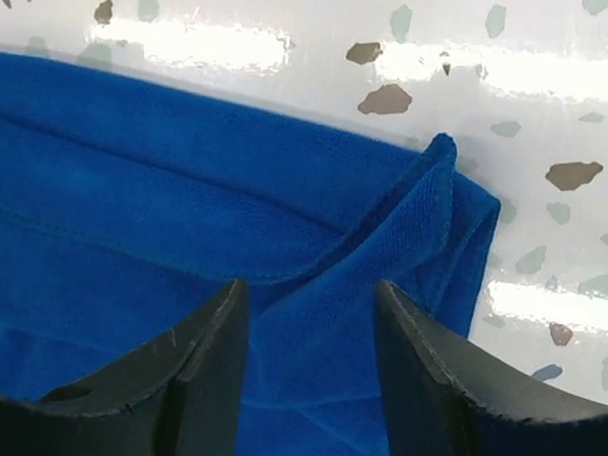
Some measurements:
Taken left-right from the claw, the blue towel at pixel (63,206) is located 4.4 inches to the left.
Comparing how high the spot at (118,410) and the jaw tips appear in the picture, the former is lower.
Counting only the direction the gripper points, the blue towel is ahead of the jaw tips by 3.1 inches.
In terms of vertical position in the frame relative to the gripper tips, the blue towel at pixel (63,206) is further up.
